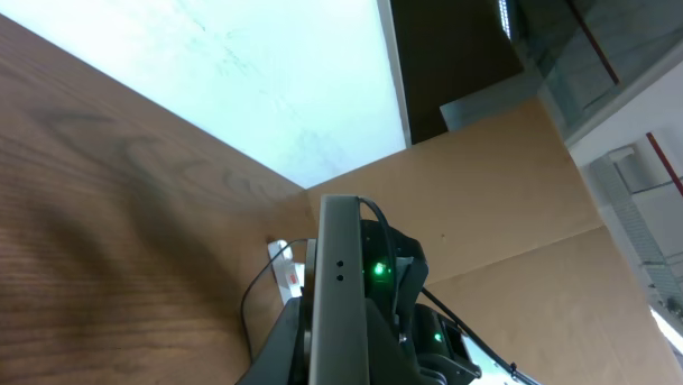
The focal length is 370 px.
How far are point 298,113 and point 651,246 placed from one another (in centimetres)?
328.8

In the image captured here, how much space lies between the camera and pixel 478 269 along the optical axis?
1.009 m

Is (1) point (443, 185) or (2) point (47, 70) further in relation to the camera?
(1) point (443, 185)

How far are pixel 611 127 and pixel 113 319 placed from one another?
96.79 inches

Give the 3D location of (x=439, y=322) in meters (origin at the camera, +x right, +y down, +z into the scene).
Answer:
(0.095, 0.126, 0.354)

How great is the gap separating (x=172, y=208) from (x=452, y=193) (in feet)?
2.602

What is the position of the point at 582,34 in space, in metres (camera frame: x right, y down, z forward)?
(1.799, -1.181, 2.676)

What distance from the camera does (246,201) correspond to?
739mm

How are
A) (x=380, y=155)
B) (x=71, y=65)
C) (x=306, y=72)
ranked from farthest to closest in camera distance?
(x=380, y=155) > (x=306, y=72) > (x=71, y=65)

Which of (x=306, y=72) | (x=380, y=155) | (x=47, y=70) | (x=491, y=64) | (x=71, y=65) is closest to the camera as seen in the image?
(x=47, y=70)

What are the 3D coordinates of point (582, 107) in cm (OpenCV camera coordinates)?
(191.6, -67.8, 285.9)

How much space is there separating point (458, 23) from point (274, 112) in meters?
0.445

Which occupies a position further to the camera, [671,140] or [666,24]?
[671,140]

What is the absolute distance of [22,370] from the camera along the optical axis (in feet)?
0.851

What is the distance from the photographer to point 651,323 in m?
0.880

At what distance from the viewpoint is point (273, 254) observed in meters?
0.760

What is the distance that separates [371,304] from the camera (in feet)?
0.287

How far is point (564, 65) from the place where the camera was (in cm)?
291.1

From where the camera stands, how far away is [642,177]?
2.752 meters

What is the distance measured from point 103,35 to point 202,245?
0.957 feet

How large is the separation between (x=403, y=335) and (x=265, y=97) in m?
0.474

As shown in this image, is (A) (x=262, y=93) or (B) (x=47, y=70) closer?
(B) (x=47, y=70)

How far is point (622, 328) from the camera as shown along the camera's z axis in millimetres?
893
